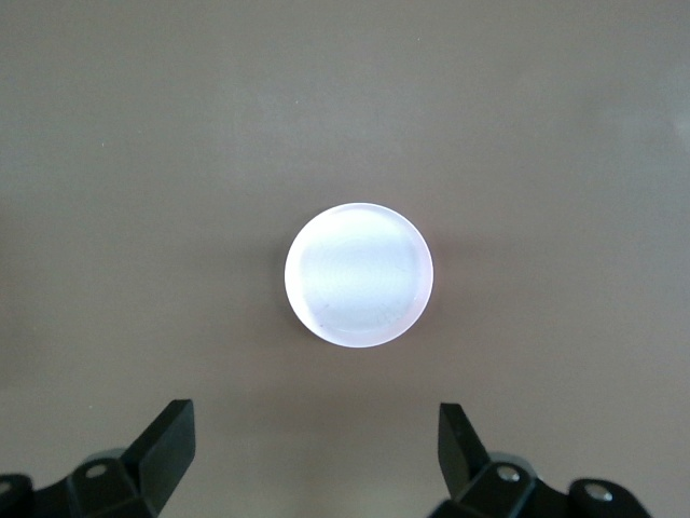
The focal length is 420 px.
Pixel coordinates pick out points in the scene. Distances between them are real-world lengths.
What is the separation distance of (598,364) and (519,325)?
12.9 centimetres

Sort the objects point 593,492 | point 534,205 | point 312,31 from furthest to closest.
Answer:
1. point 534,205
2. point 312,31
3. point 593,492

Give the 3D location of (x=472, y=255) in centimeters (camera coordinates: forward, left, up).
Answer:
(53.7, -16.1, 0.7)

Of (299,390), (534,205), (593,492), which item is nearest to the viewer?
(593,492)

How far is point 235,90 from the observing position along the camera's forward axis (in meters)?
0.495

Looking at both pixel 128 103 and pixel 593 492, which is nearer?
pixel 593 492

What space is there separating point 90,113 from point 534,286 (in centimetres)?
59.5

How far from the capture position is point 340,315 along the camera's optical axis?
1.786ft

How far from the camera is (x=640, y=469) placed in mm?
596

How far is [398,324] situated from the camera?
540 mm

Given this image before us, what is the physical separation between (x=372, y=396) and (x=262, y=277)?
22.1 cm

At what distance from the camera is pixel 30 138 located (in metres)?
0.501

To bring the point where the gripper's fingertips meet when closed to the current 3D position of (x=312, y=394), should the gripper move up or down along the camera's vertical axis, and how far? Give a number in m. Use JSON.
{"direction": "down", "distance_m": 0.123}

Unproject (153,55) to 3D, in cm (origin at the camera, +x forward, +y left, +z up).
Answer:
(48.6, 22.8, 24.1)

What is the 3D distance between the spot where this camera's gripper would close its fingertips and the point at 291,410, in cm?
44.1

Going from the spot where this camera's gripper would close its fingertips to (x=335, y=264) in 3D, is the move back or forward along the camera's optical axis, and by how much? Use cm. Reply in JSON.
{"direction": "forward", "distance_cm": 36.9}

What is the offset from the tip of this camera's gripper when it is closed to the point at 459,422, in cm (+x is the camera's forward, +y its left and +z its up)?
(-3.5, -4.6, 0.9)

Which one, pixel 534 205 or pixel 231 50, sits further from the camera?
pixel 534 205

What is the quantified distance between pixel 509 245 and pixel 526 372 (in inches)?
7.09

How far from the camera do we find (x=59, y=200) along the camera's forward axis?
515 millimetres

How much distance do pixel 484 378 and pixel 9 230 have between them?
2.125 feet

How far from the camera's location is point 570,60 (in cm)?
49.5

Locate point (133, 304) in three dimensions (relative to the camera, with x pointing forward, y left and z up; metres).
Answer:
(0.542, 0.280, -0.058)

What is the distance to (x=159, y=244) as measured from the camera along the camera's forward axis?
528 mm

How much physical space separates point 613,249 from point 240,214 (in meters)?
0.483

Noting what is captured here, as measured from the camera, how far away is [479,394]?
1.882ft

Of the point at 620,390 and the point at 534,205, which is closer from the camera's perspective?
the point at 534,205
